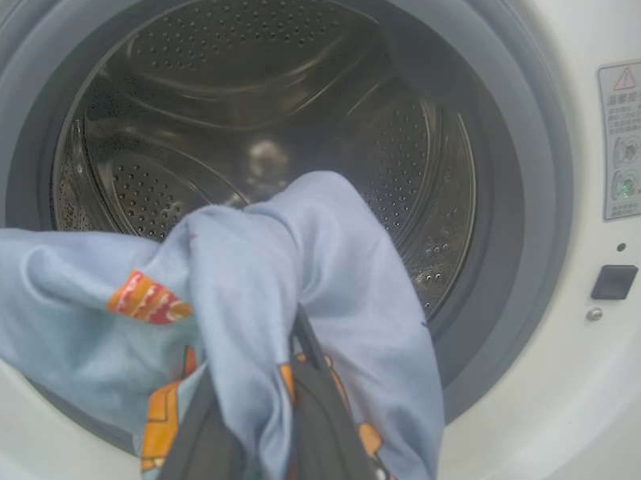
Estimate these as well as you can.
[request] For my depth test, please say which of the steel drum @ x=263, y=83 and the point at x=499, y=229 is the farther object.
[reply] the steel drum @ x=263, y=83
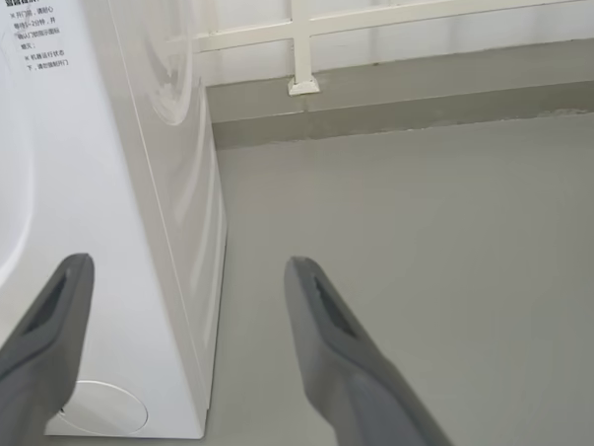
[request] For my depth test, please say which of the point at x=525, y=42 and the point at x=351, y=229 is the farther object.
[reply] the point at x=525, y=42
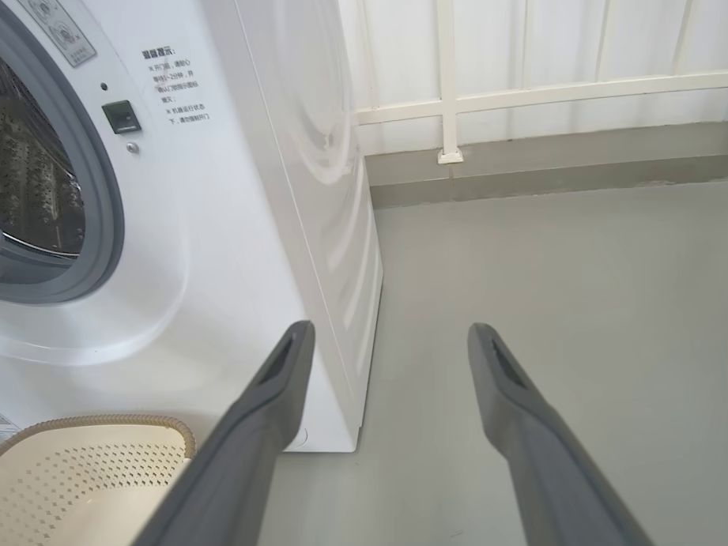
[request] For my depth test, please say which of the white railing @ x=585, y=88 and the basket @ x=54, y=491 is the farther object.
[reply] the white railing
